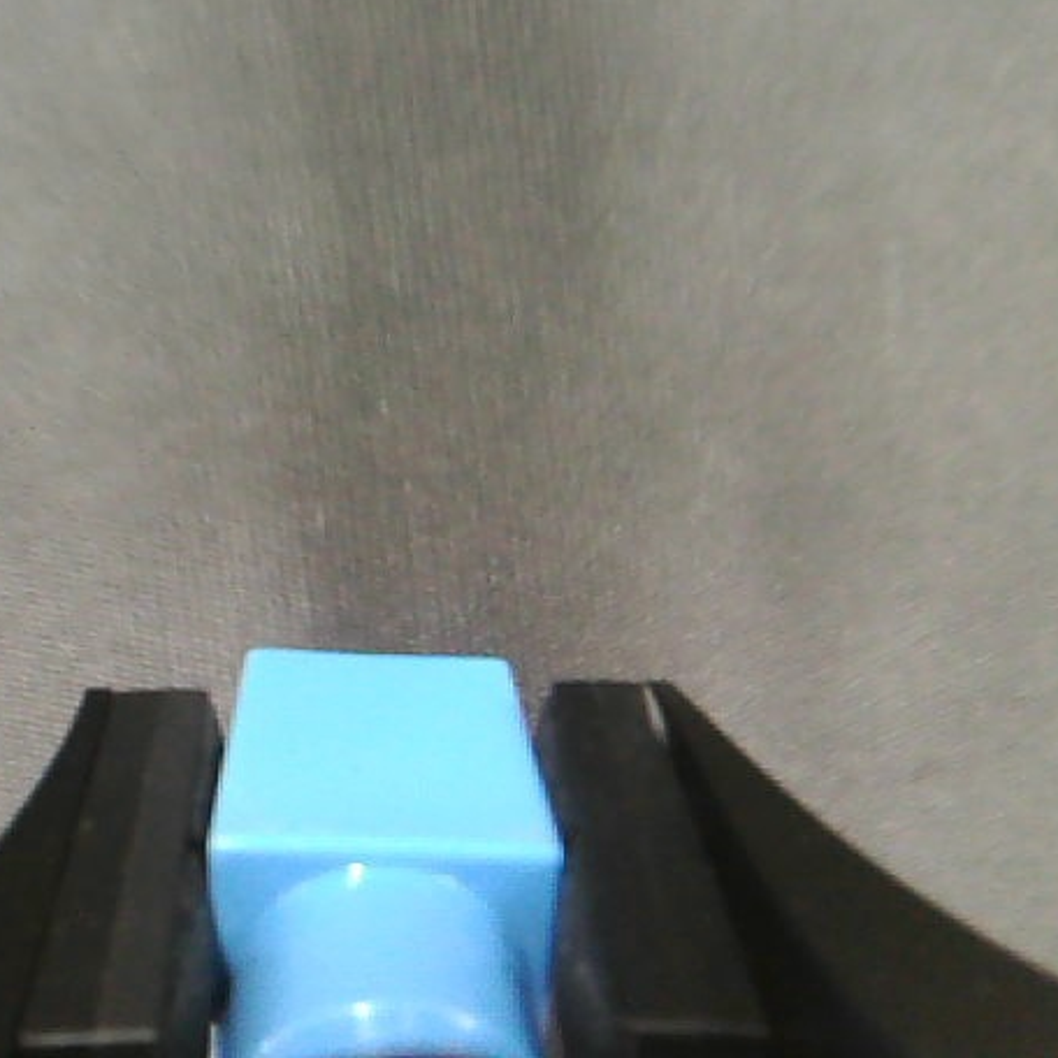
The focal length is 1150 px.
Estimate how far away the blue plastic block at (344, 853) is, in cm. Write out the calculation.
Real size ≈ 2.7 cm
Edge pixels: (209, 853), (560, 853)
Apparent size = 560 - 209 = 351 px
Distance from the camera = focal length · real size / apparent size = 1150 · 2.7 / 351 = 8.8 cm
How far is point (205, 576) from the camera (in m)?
0.226
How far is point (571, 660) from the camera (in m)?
0.225
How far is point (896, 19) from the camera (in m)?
0.214
